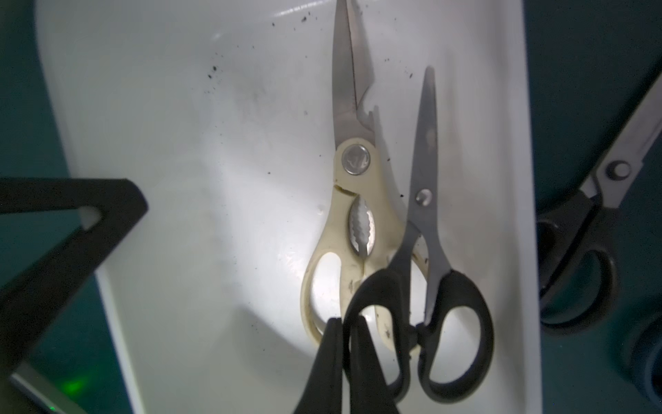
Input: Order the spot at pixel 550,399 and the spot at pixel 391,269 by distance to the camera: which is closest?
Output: the spot at pixel 391,269
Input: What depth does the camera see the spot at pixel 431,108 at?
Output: approximately 11.7cm
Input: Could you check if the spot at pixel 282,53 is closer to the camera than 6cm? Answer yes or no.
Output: no
